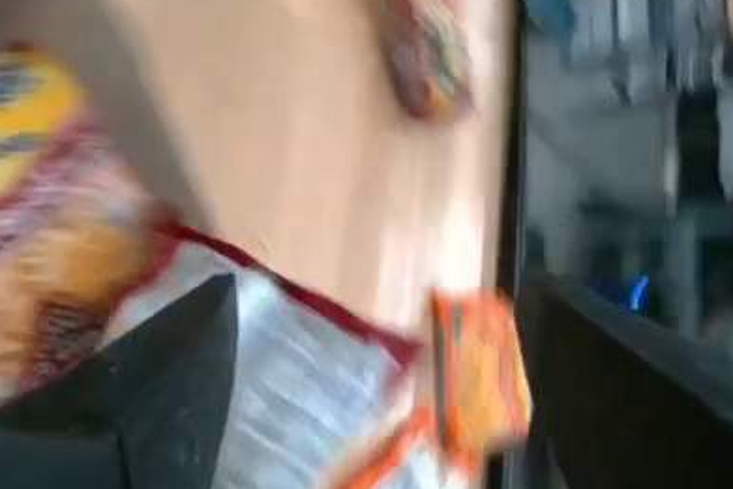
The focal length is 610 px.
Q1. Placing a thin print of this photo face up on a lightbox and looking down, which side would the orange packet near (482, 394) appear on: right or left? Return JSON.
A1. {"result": "right"}

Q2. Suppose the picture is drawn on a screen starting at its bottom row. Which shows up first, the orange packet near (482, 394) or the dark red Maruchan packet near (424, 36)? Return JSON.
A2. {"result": "the orange packet"}

